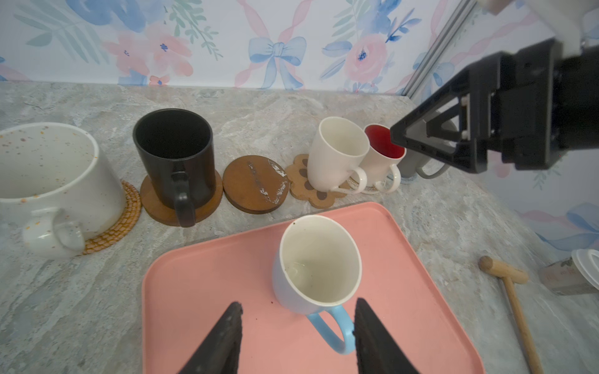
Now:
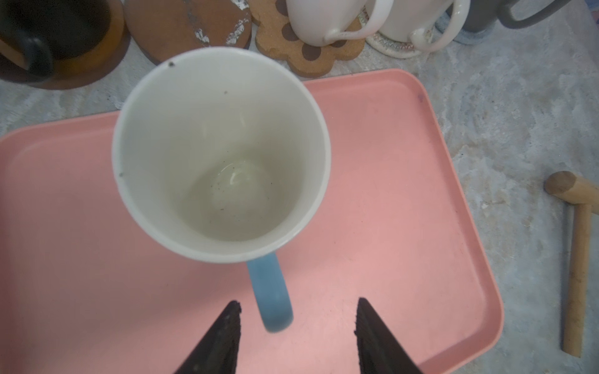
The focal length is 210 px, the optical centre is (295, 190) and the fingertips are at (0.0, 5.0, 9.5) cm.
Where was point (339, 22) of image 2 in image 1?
[337, 183]
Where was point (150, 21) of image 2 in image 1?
[236, 185]
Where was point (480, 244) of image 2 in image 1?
[451, 311]
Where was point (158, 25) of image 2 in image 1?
[240, 187]
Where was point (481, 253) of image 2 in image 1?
[454, 318]
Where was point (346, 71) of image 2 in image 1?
[342, 203]
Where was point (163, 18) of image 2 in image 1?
[242, 183]
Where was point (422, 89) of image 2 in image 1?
[388, 212]
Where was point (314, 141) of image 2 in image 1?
[351, 250]
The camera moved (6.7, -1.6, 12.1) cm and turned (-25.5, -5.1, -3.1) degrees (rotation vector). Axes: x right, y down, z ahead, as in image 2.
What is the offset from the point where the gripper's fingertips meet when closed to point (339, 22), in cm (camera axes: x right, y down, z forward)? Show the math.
Same point in image 1: (337, 183)
Lens distortion: small, but non-square pixels can throw off triangulation
Estimated depth ≈ 18.5 cm
Right of the camera ≈ 3.9 cm
Down from the camera ≈ -13.9 cm
From the fingertips = (right, down, depth) − fingertips = (3.9, -13.9, 18.5) − (0.0, 5.0, 9.5) = (3.9, -18.9, 9.0) cm
Would the fingertips close on that exact spot? no
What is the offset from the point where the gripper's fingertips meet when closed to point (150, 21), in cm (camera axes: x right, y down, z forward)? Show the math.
Same point in image 1: (236, 185)
Lens distortion: small
Without the rotation = (236, 185) rotated by (25.5, 5.1, 3.1) degrees = (253, 82)
Disparity in x = 253 − 150 = 103 px
Pixels from centre = 253 − 295 = -42 px
Depth = (focal length × move right − pixels from centre × move ahead) / disparity = (210 × 6.7 − (-42) × 12.1) / 103 = (1407 − (-508.2)) / 103 = 1915.2 / 103 = 18.6 cm
Right of the camera ≈ -12.8 cm
Down from the camera ≈ -14.1 cm
From the fingertips = (right, down, depth) − fingertips = (-12.8, -14.1, 18.6) − (0.0, 5.0, 9.5) = (-12.8, -19.1, 9.1) cm
Would the fingertips close on that exact spot? no
